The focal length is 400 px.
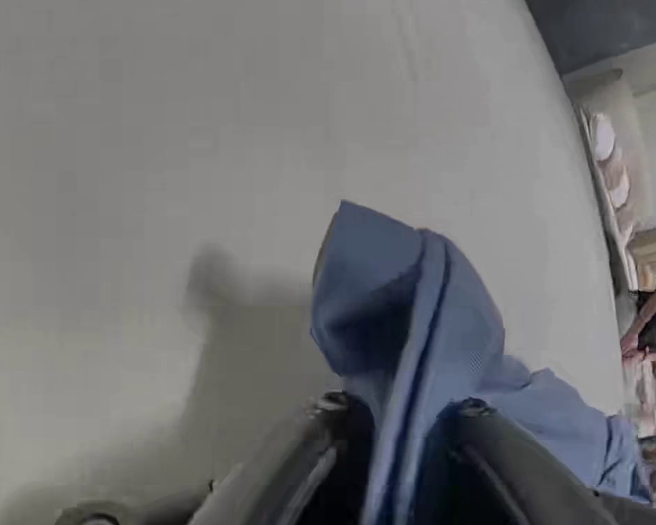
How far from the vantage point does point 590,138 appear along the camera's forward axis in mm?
2379

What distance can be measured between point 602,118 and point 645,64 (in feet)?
2.087

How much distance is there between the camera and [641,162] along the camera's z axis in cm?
277.8

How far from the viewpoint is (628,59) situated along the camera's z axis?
222.1 centimetres

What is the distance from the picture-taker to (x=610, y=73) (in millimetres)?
2336

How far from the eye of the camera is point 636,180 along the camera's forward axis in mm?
2947

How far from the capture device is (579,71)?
2489 mm

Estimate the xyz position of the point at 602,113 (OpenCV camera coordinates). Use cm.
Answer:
(215.0, -117.0, 247.8)

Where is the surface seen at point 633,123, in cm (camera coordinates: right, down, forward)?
(252.7, -113.6, 250.6)

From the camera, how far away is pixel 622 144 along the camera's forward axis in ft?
8.733

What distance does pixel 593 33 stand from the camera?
218.4cm

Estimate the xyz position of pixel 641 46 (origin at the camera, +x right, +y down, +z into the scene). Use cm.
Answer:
(236.7, -165.6, 208.0)

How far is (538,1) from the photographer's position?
2.150 m
